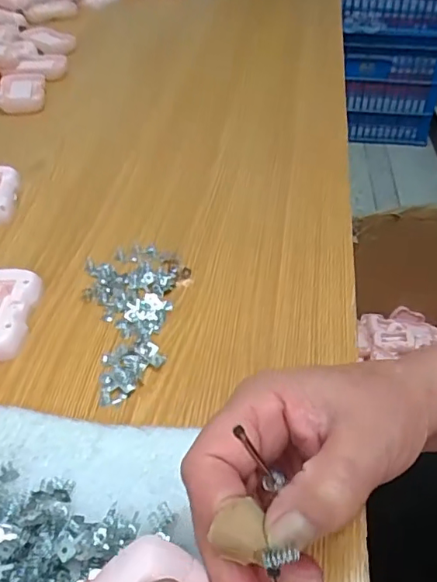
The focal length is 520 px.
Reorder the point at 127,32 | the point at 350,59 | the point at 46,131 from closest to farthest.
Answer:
the point at 46,131, the point at 127,32, the point at 350,59

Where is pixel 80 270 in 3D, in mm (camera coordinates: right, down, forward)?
(-118, -16, 463)

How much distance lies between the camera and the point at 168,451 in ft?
1.04

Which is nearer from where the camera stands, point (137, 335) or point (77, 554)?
point (77, 554)

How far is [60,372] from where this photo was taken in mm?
384

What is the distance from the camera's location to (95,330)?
415 millimetres

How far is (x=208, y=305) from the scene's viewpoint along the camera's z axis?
16.78 inches

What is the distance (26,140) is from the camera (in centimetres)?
65.0

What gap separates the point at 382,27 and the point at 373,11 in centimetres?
7.0

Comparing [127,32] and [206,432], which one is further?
[127,32]

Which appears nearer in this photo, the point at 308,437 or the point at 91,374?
the point at 308,437

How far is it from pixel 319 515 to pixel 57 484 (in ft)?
0.60

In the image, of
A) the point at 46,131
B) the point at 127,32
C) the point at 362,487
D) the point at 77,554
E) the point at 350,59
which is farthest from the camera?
the point at 350,59

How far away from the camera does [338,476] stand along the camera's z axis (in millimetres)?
171

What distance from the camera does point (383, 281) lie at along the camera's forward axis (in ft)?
3.98

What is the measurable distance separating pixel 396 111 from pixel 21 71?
5.299ft

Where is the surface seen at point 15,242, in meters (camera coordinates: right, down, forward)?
(-0.188, -0.043, 0.508)

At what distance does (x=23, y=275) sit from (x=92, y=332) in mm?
79

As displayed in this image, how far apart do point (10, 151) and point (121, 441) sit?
455 millimetres

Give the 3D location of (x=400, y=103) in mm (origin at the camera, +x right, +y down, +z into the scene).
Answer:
(693, -708, 1973)

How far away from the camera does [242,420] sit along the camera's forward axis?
19.9cm

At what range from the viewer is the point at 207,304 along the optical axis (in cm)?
42.8

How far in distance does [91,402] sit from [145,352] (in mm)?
51
